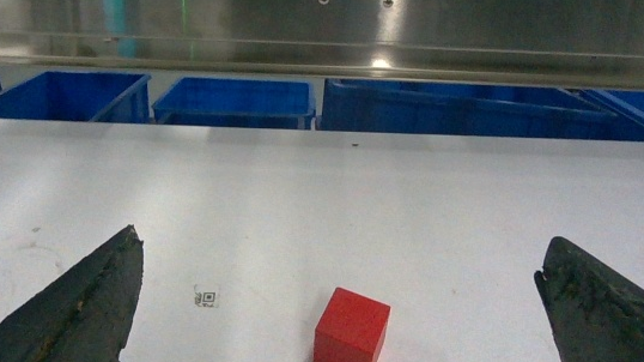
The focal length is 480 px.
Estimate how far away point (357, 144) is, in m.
0.520
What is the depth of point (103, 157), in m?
0.483
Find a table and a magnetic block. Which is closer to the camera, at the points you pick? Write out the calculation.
Table: pixel (409, 201), depth ≈ 44.0 cm
Magnetic block: pixel (352, 335), depth ≈ 27.4 cm
Comparison: 27.4 < 44.0
Closer to the camera: magnetic block
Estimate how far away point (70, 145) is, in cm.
50.1
